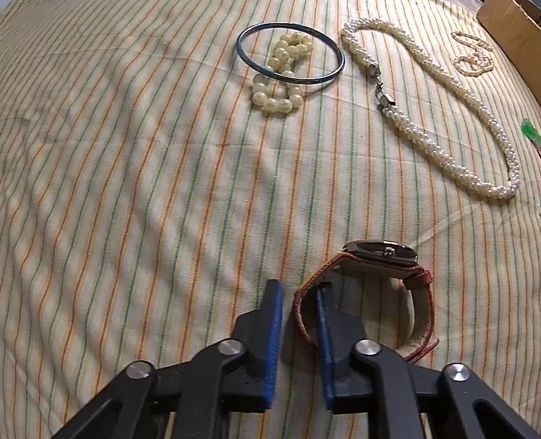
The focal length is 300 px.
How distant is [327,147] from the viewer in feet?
0.480

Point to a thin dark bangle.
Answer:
(336, 55)

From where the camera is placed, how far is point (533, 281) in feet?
0.428

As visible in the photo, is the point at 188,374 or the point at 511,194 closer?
the point at 188,374

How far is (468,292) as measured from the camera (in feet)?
0.416

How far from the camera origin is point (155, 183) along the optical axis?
13.2 cm

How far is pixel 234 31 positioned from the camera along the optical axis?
6.79 inches

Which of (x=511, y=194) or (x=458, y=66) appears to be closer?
(x=511, y=194)

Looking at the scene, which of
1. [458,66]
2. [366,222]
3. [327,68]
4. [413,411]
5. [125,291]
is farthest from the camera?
[458,66]

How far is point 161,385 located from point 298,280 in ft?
0.248

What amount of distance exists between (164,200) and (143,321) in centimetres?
5.4

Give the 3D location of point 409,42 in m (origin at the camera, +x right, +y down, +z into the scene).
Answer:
(0.107, -0.141, 0.186)

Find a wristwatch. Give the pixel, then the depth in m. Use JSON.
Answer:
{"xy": [380, 255], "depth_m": 0.111}

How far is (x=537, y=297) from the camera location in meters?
0.128

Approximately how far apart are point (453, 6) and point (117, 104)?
0.361 meters

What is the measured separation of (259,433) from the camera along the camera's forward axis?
0.101 meters

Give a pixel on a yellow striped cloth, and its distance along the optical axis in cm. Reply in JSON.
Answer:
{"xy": [78, 161], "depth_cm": 13.1}

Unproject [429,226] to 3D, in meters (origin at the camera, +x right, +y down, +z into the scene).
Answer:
(0.081, 0.004, 0.137)

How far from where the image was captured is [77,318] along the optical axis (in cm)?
10.9

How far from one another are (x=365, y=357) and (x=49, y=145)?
182mm
